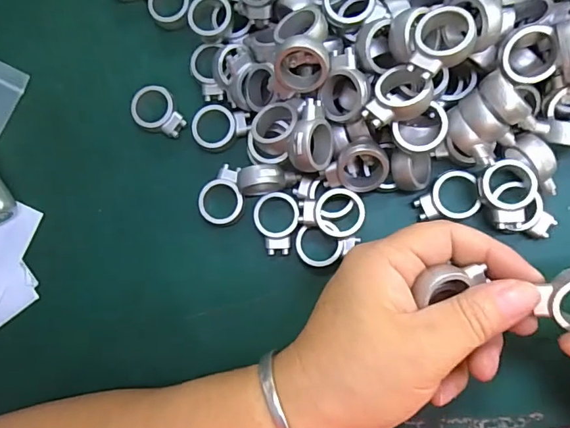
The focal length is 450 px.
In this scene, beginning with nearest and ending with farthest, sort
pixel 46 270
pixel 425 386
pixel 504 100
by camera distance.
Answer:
1. pixel 425 386
2. pixel 504 100
3. pixel 46 270

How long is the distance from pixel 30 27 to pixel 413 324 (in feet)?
0.969

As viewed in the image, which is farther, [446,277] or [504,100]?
[504,100]

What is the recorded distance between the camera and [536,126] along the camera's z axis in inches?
8.92

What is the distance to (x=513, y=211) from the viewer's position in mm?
228

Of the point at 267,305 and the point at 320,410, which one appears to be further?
the point at 267,305

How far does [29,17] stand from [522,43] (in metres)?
0.296

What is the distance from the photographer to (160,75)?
0.277 metres

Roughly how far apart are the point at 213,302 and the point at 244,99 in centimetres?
11.6

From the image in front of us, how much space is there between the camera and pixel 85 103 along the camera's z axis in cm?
28.1

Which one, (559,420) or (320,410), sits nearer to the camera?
(320,410)

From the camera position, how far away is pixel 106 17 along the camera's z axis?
291mm

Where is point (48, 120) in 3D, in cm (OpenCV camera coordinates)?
(-14.8, -5.8, 28.1)

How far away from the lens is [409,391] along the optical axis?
173mm

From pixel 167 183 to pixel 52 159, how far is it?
7.8 cm

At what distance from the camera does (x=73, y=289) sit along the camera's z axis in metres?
0.274

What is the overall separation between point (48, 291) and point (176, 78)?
15.2 centimetres

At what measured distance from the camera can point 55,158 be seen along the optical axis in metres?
0.281

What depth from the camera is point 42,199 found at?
27.8cm

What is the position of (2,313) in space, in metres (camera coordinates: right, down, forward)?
(-0.170, 0.060, 0.269)

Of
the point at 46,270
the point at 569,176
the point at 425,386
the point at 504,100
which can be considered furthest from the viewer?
the point at 46,270

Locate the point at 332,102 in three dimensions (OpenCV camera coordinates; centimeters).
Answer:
(2.4, -5.8, 23.7)

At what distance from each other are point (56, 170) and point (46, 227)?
0.036 meters
